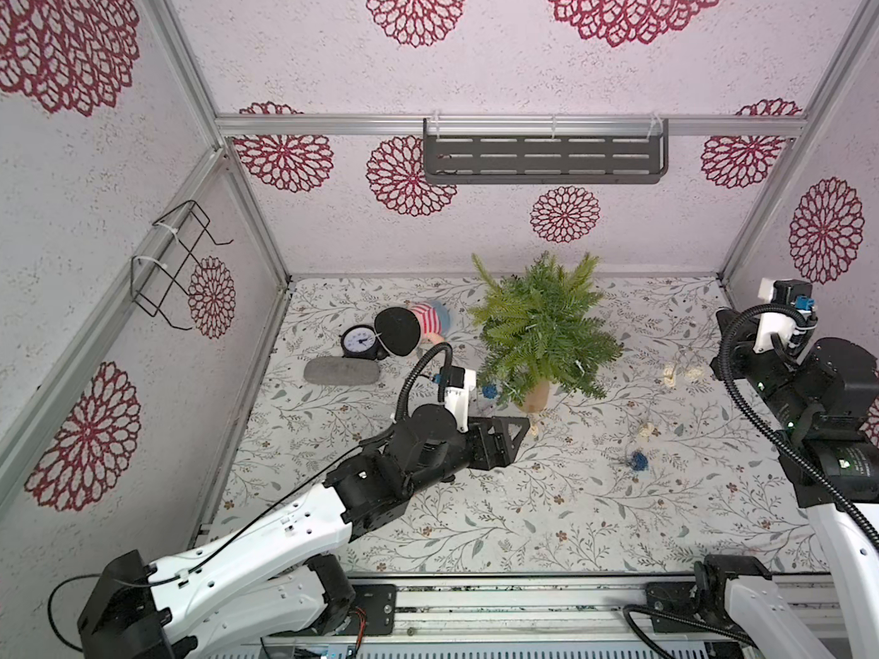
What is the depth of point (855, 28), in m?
0.814
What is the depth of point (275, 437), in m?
0.953
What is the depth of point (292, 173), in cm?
104.3
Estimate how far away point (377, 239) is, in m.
1.198
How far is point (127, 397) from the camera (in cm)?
74.1
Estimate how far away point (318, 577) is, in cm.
64.8
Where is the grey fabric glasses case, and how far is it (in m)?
(329, 370), 1.018 m
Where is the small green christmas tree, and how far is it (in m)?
(541, 331), 0.749 m
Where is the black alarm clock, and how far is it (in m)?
(357, 341), 1.072 m
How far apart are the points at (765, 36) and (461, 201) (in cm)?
65.7
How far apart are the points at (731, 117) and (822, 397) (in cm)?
69.7
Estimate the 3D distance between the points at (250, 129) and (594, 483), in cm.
97.2
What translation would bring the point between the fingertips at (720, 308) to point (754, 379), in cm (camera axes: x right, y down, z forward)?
-0.6, 8.9, -9.3
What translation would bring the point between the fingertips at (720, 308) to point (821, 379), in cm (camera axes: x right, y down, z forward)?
0.6, 7.6, -19.2
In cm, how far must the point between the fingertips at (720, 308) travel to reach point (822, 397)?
21.0
